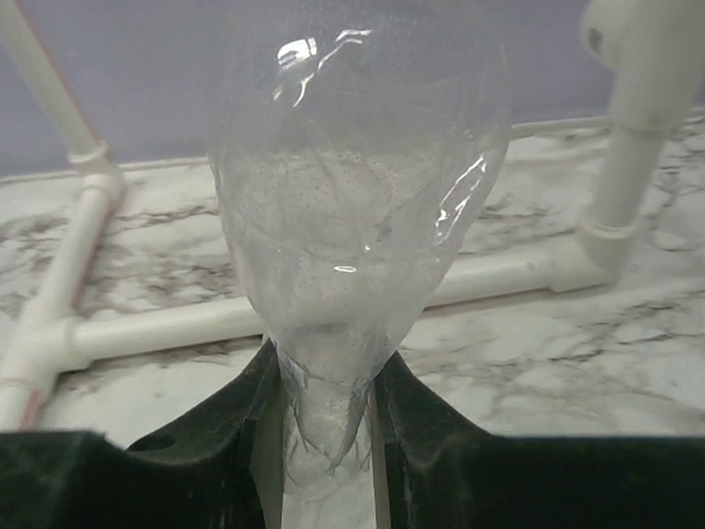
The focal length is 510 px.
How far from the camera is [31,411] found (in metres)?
0.294

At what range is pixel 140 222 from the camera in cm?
43.8

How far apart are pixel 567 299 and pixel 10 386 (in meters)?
0.341

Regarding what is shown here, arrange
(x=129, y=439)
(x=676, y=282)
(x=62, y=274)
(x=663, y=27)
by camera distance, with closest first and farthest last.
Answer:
(x=663, y=27) < (x=129, y=439) < (x=676, y=282) < (x=62, y=274)

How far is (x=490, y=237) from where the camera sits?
36.2cm

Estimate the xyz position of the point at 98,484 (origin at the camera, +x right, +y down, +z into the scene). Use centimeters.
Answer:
(-2.1, 1.8, 4.0)

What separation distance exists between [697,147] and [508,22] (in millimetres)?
180

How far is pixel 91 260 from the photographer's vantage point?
0.411m

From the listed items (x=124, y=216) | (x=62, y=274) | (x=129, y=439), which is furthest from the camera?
(x=124, y=216)

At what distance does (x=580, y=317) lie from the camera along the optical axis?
30.3cm

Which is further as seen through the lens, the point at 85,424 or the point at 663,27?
the point at 85,424

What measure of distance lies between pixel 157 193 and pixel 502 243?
309 millimetres

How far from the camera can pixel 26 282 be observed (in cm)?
40.3

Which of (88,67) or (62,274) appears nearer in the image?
(62,274)

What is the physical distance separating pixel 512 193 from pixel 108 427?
1.063 feet

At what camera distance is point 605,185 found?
0.269m

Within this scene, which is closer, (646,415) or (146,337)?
(646,415)

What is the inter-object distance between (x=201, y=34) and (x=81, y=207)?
0.176m

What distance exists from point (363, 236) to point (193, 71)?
385 millimetres

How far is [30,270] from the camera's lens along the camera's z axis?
41.3 centimetres

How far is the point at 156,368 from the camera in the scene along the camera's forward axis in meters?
0.322

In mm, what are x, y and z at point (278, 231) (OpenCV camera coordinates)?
(-19, -9, 132)

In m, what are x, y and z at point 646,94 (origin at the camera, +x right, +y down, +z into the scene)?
(0.131, -0.075, 0.224)
